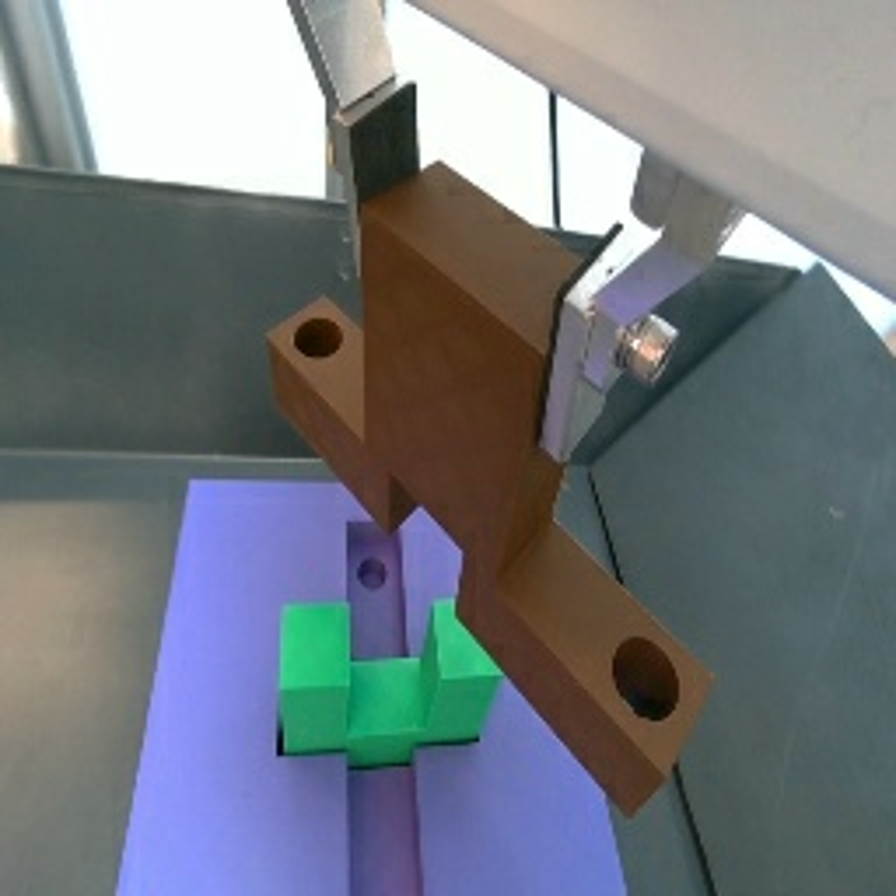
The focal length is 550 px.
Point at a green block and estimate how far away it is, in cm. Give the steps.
Pixel: (316, 656)
Edge pixels: (281, 677), (348, 677)
Size in pixels = 348 - 281 = 67 px
Real size: about 2.8 cm
Distance = focal length * real size / size in pixels = 550 * 2.8 / 67 = 23.0 cm
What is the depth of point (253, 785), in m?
0.26
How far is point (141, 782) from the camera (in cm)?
25.1
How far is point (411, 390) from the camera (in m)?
0.16
